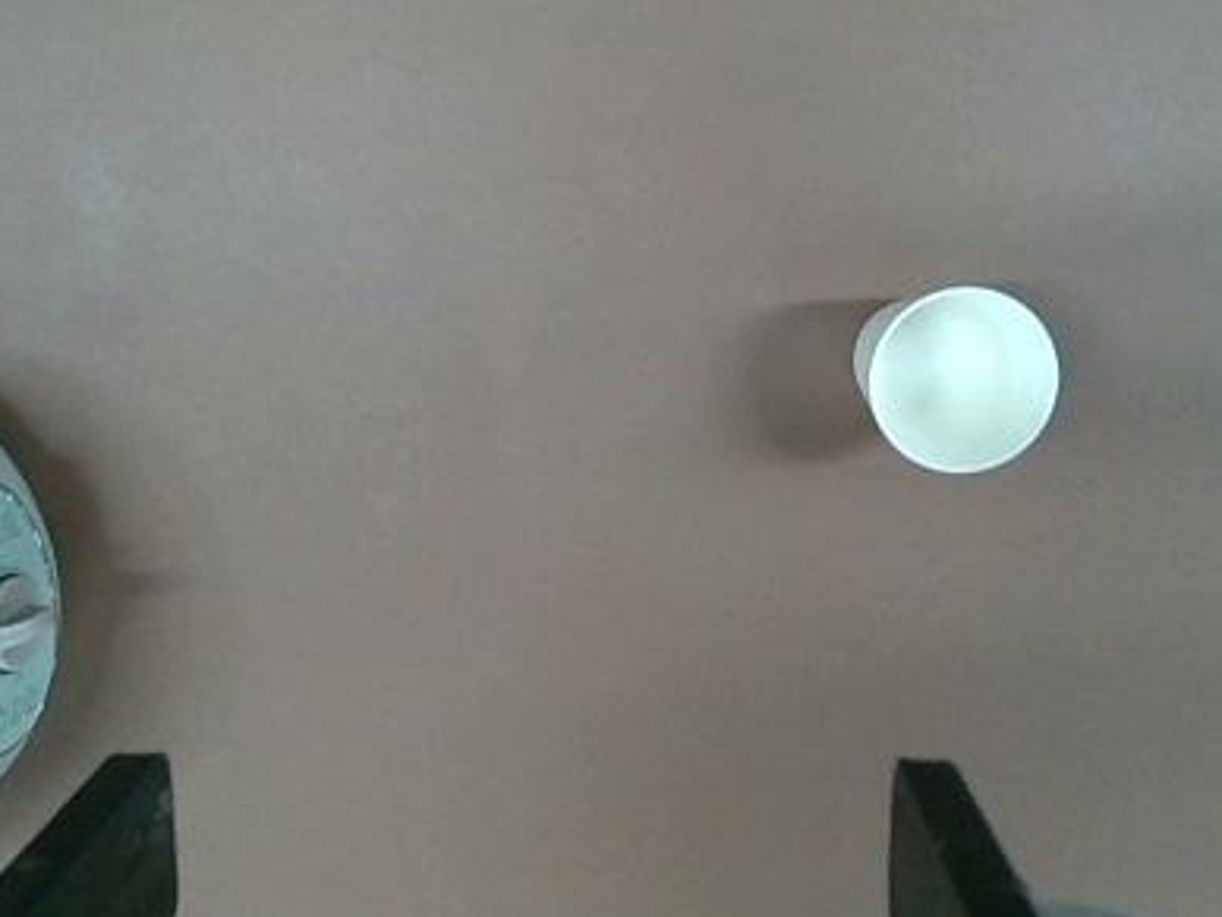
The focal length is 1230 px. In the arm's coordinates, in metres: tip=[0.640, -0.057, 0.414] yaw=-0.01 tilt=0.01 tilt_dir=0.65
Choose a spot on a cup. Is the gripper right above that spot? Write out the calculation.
Cup: at (959, 367)
Where the gripper would land: (584, 420)
Offset right in the picture ≈ 0.163 m
Offset up in the picture ≈ 0.027 m
Picture right, in the arm's axes = (cos(yaw), sin(yaw)) = (cos(-0.01), sin(-0.01)) = (1.000, -0.010)
Picture up, in the arm's axes = (-sin(yaw), cos(yaw)) = (0.010, 1.000)
Move = offset right · picture right + offset up · picture up = 0.163 · (1.000, -0.010) + 0.027 · (0.010, 1.000) = (0.163, 0.025) m
Goal = tip + move = (0.640, -0.057) + (0.163, 0.025) = (0.803, -0.032) m
Length of the move = √(0.163² + 0.025²) = 0.165 m
Lined up (within 0.02 m)? 0.165 ≥ 0.02, so no
